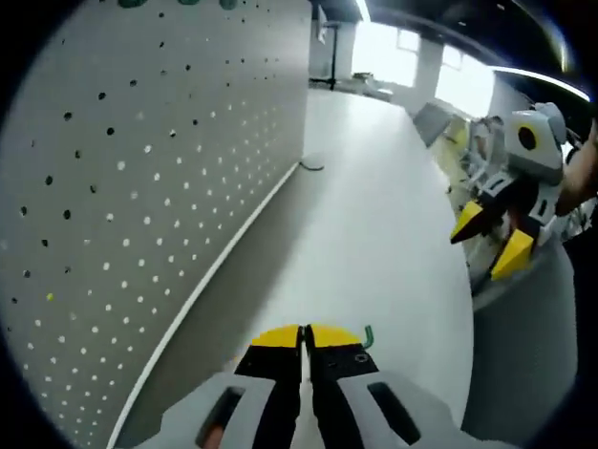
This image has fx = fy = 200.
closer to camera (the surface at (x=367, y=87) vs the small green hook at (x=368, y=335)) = small green hook at (x=368, y=335)
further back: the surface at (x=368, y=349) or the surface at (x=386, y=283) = surface at (x=386, y=283)
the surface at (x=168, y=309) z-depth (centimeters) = 17.1
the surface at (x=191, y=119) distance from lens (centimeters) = 13.9
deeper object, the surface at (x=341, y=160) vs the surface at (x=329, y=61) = surface at (x=329, y=61)
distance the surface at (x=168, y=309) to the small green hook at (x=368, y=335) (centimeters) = 22.1
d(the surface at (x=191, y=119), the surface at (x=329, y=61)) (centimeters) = 210.8
